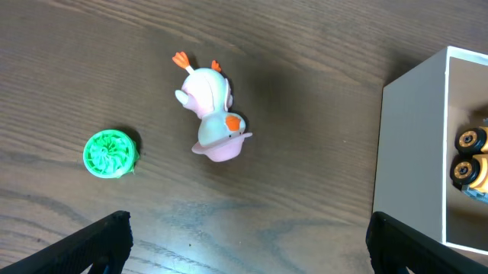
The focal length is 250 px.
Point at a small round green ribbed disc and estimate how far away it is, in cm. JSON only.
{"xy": [110, 152], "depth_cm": 25.8}
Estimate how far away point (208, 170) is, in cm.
29.1
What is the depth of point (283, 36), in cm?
34.0
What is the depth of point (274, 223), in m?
0.285
